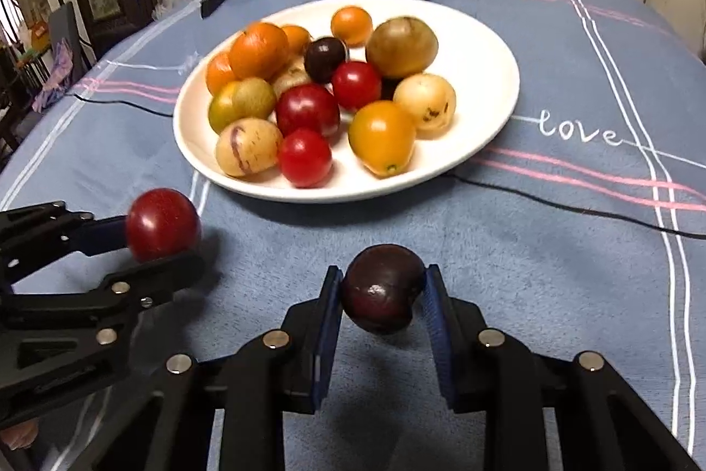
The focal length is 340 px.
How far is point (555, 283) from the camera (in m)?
0.148
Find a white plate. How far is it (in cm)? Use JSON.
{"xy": [488, 91], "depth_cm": 21.9}
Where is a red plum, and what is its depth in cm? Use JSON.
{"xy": [162, 223], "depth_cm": 12.8}
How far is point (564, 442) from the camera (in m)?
0.053
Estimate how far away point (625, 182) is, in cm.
17.9
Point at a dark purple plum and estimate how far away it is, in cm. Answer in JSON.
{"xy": [383, 288], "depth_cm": 10.6}
